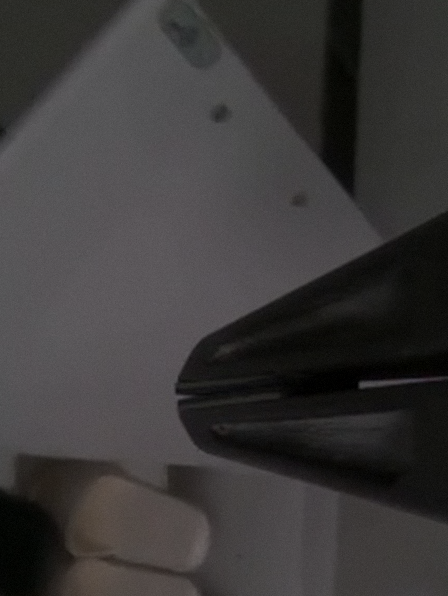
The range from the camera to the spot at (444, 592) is 85.8 cm.
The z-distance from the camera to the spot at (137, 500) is 67.3 cm.
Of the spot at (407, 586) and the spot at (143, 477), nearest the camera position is the spot at (143, 477).
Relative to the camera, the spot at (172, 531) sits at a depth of 66.2 cm.
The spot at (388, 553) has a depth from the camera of 89.3 cm.
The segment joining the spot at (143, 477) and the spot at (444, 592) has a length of 47.2 cm.
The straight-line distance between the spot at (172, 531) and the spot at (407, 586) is 40.9 cm.
